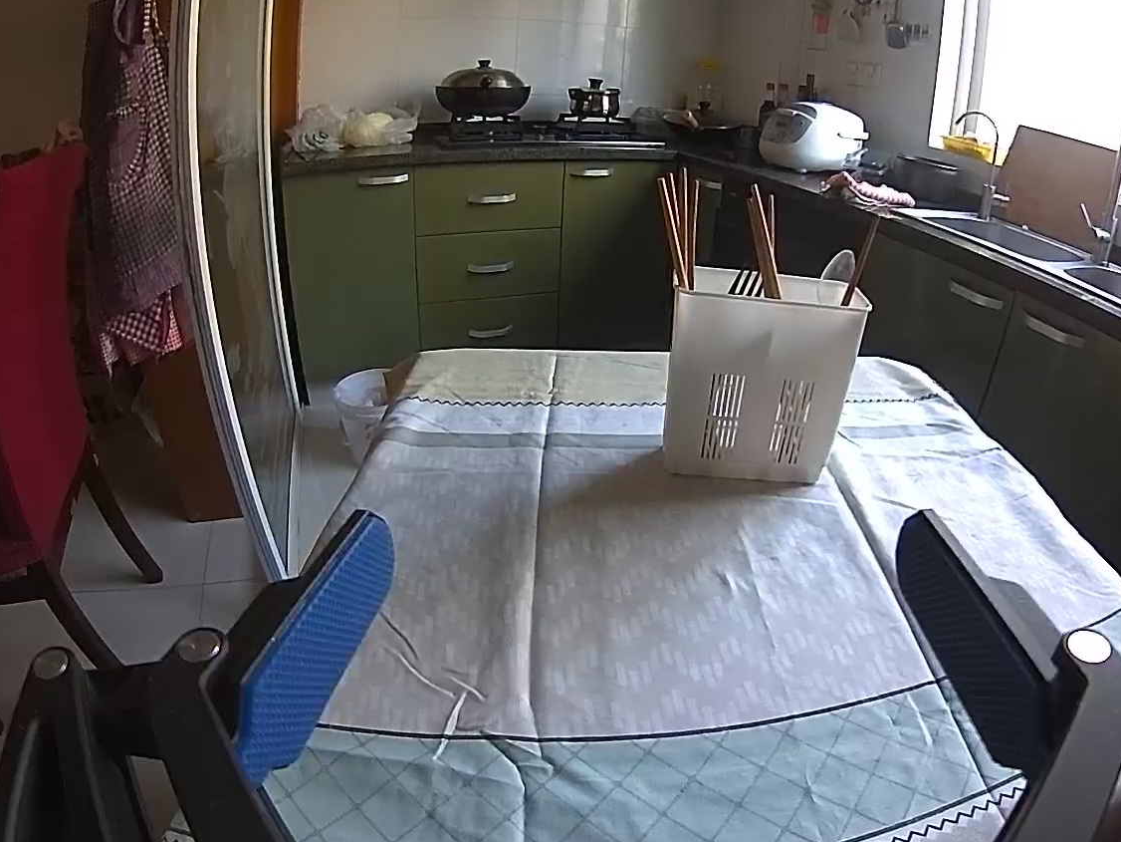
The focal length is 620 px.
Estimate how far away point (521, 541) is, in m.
0.41
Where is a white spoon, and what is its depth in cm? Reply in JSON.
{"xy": [836, 276], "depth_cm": 47.0}
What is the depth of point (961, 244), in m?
1.08
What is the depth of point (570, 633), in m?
0.34
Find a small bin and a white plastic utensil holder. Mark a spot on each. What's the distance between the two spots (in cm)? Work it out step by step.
Small bin: pixel (364, 403), depth ≈ 161.3 cm
White plastic utensil holder: pixel (764, 382), depth ≈ 45.2 cm
Gap in the image plane ≈ 89.0 cm
Depth gap = 161.3 − 45.2 = 116.1 cm
Straight-line distance = √(gap in the image plane² + depth gap²) = √(89.0² + 116.1²) = 146.3 cm
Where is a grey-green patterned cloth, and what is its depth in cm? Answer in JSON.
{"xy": [648, 592], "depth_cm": 37.4}
